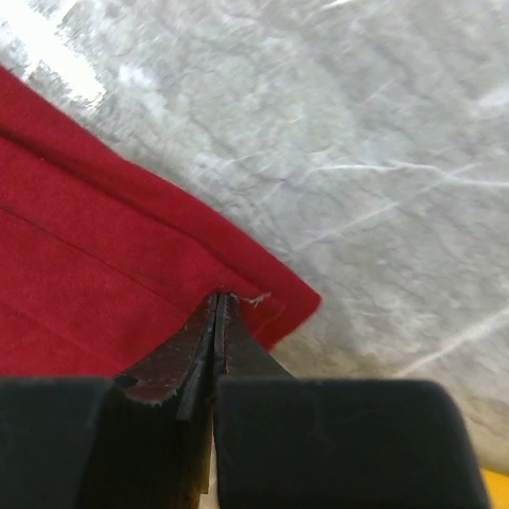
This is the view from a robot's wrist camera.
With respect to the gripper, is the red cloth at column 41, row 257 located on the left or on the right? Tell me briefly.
Left!
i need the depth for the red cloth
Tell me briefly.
Close to 141 mm.
